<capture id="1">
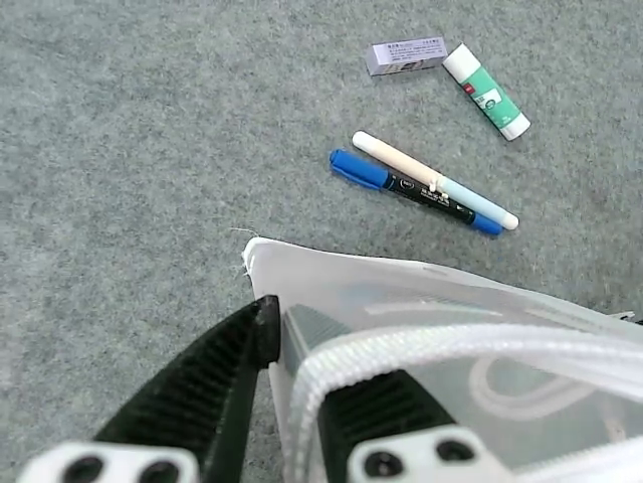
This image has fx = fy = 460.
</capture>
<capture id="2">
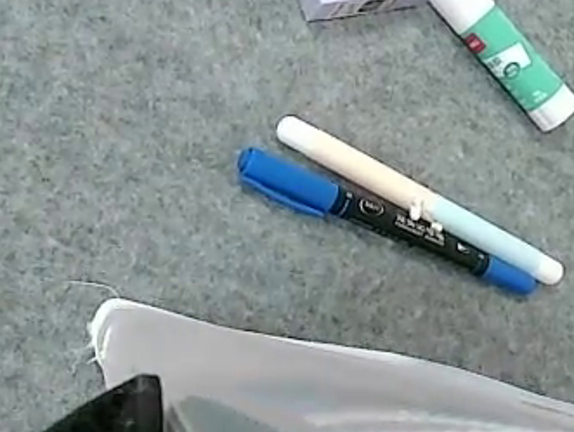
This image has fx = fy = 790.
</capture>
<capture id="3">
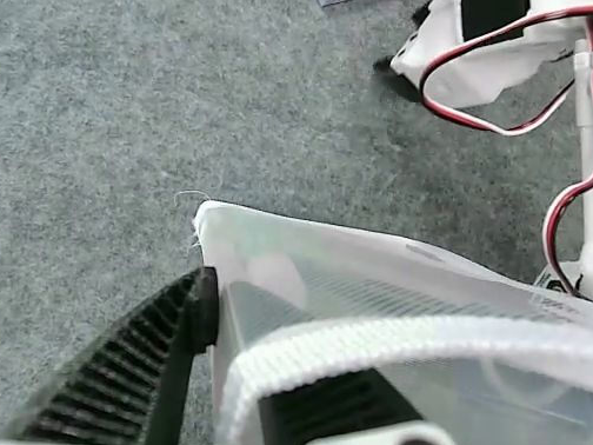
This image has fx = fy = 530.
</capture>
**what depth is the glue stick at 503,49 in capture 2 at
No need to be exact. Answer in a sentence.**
The glue stick at 503,49 in capture 2 is at a depth of 33 centimeters.

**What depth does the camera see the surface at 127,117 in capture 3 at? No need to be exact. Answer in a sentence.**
The distance from the camera to the surface at 127,117 in capture 3 is 25 centimeters.

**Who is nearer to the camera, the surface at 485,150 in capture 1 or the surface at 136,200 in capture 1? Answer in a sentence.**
Of the surface at 136,200 in capture 1 and the surface at 485,150 in capture 1, the one nearer the lens is the surface at 136,200 in capture 1.

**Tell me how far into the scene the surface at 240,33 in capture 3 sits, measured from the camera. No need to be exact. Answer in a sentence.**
The distance from the camera to the surface at 240,33 in capture 3 is 27 centimeters.

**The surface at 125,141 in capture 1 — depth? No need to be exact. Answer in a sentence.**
Measured from the camera, the surface at 125,141 in capture 1 is 26 centimeters away.

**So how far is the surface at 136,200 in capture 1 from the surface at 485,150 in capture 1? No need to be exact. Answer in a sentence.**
The surface at 136,200 in capture 1 and the surface at 485,150 in capture 1 sit about 24 centimeters from each other.

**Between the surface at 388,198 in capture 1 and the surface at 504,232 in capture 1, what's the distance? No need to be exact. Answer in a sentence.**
Between the surface at 388,198 in capture 1 and the surface at 504,232 in capture 1, the distance is 9 centimeters.

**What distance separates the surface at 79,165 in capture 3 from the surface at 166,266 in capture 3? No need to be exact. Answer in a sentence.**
The actual distance between the surface at 79,165 in capture 3 and the surface at 166,266 in capture 3 is close to 6 centimeters.

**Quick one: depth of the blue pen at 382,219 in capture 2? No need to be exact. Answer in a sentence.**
The estimated depth of the blue pen at 382,219 in capture 2 from the camera is 30 centimeters.

